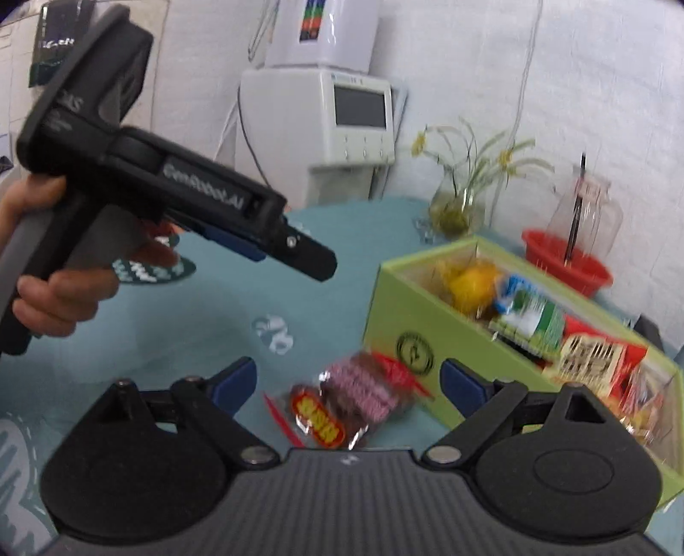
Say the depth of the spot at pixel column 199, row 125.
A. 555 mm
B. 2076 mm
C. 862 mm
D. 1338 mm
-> C
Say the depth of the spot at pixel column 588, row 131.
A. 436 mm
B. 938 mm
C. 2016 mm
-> A
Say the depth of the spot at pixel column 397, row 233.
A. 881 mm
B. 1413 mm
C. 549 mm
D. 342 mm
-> C
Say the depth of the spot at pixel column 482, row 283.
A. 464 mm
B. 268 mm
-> B
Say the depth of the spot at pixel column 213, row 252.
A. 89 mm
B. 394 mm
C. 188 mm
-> B
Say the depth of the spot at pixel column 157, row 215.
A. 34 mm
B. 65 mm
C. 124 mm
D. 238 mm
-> C
